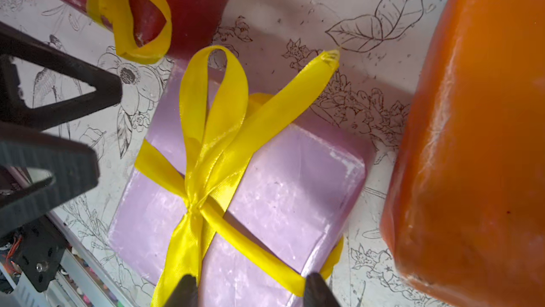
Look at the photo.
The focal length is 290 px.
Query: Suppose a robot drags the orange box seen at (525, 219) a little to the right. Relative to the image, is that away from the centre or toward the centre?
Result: Away from the centre.
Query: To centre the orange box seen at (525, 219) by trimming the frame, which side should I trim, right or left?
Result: Left.
